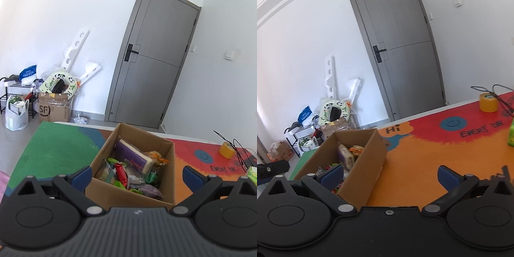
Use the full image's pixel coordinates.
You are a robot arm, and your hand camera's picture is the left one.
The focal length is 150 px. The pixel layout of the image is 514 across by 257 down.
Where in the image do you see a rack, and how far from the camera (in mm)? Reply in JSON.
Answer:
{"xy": [16, 93], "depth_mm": 1534}

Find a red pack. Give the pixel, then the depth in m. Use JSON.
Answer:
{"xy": [121, 174], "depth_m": 0.304}

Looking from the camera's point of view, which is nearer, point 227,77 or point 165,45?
point 227,77

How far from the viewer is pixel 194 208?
0.058 m

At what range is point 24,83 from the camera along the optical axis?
147.2 cm

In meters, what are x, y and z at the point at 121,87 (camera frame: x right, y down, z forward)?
(-0.094, -0.553, 1.909)

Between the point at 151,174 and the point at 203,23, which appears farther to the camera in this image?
the point at 203,23

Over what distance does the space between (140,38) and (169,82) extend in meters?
0.754

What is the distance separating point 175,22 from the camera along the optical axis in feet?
4.964

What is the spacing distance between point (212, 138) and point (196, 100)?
1.690 ft

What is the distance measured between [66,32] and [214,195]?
6.535 ft

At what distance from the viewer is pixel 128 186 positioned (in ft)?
0.977

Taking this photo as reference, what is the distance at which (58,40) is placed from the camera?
1.443 metres

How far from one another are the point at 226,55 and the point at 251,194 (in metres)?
1.483

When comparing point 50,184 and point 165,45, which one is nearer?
point 50,184

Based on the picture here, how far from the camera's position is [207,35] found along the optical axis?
1.302m

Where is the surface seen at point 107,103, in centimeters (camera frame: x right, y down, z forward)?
(-28.5, -34.6, 199.6)

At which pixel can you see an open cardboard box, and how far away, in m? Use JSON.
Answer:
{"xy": [160, 193], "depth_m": 0.281}

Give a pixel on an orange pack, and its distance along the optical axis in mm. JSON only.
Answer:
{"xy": [157, 156], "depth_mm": 338}

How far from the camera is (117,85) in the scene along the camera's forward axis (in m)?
1.888

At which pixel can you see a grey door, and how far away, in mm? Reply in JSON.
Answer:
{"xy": [151, 65], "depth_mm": 1807}

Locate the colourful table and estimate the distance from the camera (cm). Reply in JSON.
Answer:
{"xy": [56, 150], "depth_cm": 38.5}

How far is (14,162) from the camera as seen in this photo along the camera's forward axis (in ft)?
3.487
